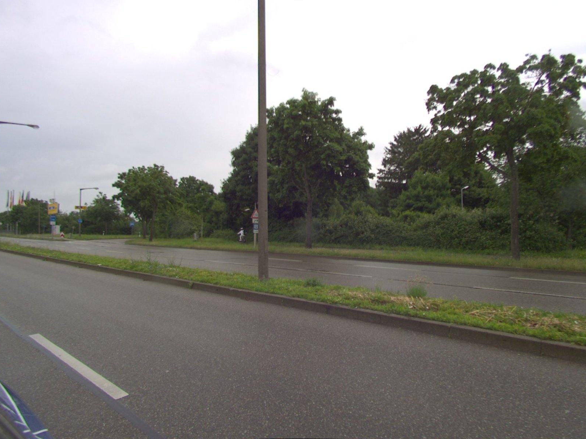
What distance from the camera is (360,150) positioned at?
78.8ft

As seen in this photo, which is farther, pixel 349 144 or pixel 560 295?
pixel 349 144

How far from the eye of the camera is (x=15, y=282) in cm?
1033

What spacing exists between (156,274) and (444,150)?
14600mm

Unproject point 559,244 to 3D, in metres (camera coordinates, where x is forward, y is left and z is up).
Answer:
(20.10, -14.89, -1.37)

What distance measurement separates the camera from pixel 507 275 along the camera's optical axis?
12723mm

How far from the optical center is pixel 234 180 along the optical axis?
39.2 metres

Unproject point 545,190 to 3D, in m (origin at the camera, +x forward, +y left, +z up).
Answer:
(22.42, -15.75, 1.74)

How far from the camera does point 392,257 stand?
18.7m

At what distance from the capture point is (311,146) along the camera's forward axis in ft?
74.7

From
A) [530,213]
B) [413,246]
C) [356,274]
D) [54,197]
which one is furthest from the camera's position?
[54,197]

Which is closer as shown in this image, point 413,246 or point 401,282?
point 401,282

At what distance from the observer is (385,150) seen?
55098 mm

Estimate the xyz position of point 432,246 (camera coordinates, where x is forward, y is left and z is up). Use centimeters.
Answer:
(2397, -925, -170)

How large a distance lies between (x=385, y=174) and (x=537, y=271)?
39.9 metres

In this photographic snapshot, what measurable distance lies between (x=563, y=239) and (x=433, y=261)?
30.3ft

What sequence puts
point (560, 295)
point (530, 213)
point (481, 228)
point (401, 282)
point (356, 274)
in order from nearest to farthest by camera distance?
point (560, 295), point (401, 282), point (356, 274), point (530, 213), point (481, 228)

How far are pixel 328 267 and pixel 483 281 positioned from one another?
6.20m

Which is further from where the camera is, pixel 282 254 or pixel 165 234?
pixel 165 234

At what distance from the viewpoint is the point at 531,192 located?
70.6 ft

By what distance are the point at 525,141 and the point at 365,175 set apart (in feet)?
29.2

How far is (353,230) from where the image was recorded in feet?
97.7

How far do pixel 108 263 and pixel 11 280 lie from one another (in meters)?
2.94
